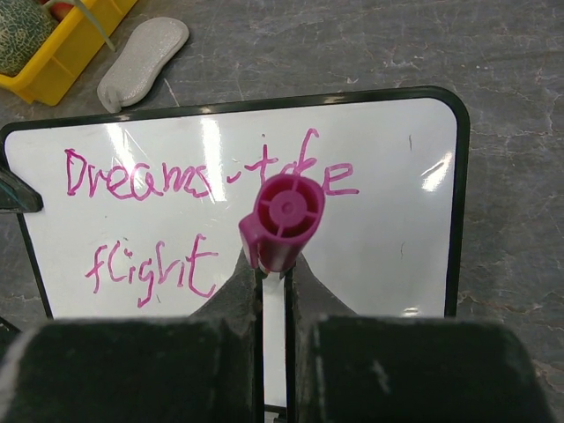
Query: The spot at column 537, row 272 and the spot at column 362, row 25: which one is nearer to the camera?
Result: the spot at column 537, row 272
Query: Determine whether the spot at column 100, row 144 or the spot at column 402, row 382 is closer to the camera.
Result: the spot at column 402, row 382
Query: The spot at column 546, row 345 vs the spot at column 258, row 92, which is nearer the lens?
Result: the spot at column 546, row 345
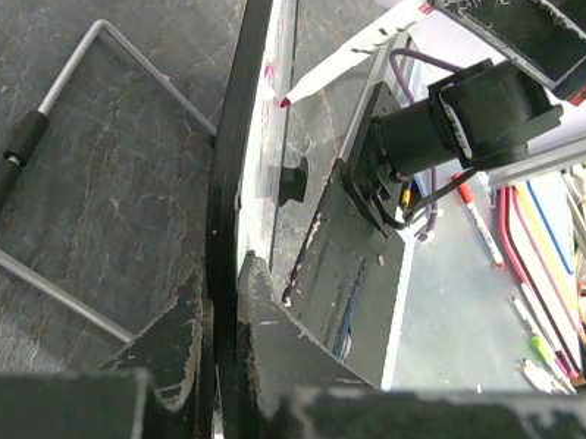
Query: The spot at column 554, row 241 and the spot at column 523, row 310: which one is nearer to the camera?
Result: the spot at column 523, row 310
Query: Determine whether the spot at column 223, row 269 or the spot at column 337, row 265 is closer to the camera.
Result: the spot at column 223, row 269
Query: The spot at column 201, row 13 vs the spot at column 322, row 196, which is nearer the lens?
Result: the spot at column 201, row 13
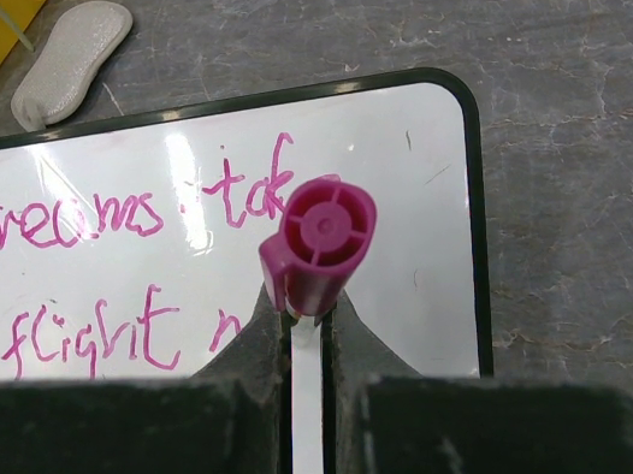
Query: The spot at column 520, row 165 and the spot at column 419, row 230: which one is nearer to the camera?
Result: the spot at column 419, row 230
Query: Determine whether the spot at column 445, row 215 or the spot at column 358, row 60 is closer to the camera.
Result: the spot at column 445, row 215
